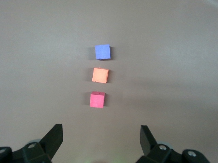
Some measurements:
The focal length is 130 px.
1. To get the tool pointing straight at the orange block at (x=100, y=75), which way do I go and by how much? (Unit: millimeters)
left by 31 millimetres / up by 60 millimetres
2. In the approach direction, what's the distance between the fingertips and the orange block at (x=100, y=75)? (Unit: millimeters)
416 millimetres
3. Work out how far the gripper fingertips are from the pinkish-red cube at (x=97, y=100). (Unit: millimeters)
432 millimetres
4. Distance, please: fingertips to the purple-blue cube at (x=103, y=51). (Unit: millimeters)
441 millimetres
